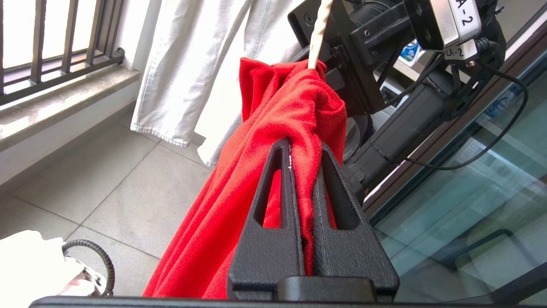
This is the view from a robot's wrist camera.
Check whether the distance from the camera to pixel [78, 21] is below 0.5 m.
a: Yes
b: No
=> b
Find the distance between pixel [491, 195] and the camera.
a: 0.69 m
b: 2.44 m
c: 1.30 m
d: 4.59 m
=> c
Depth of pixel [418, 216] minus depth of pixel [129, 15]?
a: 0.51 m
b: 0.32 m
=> b
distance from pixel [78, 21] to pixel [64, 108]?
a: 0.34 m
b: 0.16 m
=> a
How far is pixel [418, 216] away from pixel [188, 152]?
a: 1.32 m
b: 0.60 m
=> a
